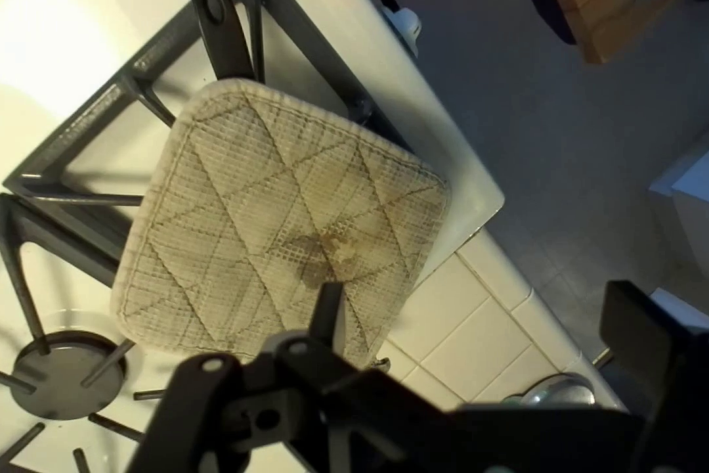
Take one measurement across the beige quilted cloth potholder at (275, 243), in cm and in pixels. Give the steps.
Real span ≈ 19.1 cm
Edges: (148, 192), (406, 297)
Apparent span = √((406 − 148)² + (297 − 192)²) = 279 px
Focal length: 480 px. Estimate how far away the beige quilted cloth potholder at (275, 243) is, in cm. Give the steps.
Distance from the camera = focal length × real span ÷ apparent span = 480 × 19.1 ÷ 279 = 32.9 cm
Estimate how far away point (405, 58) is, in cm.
38.4
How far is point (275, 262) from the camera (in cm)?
32.7
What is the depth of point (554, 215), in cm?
175.9
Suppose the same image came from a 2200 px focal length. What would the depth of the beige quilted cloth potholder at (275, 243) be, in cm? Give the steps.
Distance from the camera = focal length × real span ÷ apparent span = 2200 × 19.1 ÷ 279 = 150.6 cm
